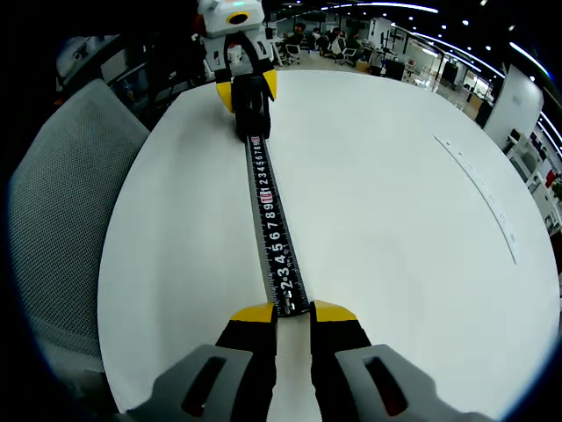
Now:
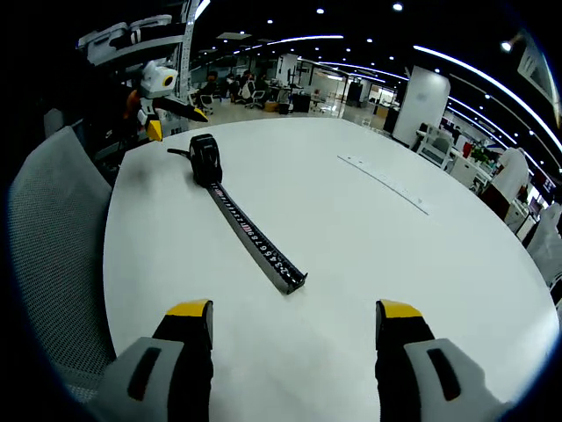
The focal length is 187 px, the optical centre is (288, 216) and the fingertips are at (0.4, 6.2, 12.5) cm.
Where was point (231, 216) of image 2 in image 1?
[253, 178]
